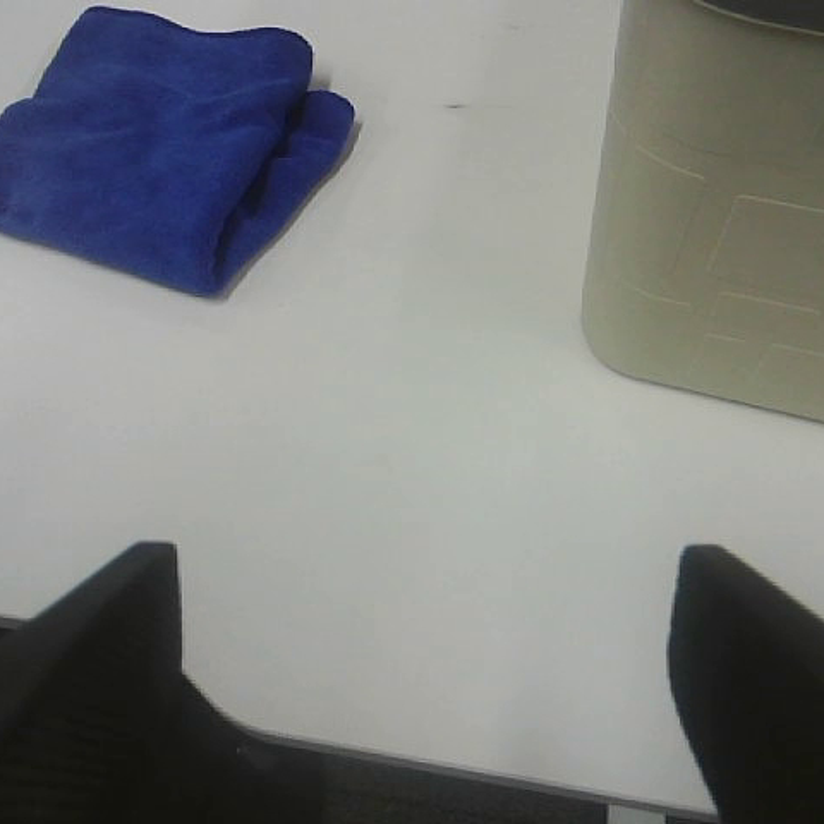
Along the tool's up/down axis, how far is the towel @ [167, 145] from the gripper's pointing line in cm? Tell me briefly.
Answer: About 2.8 centimetres up.
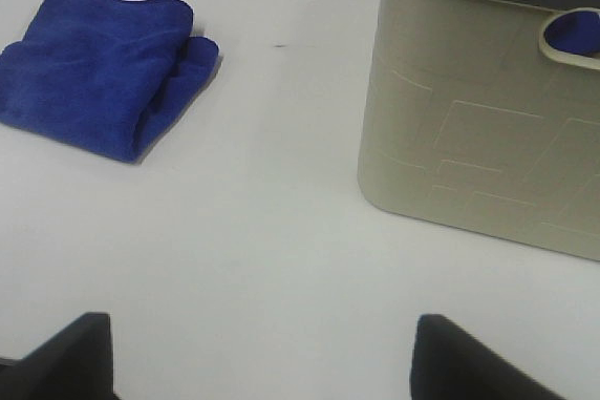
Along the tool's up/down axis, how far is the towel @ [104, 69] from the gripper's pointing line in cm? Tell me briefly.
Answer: About 2.8 centimetres up.
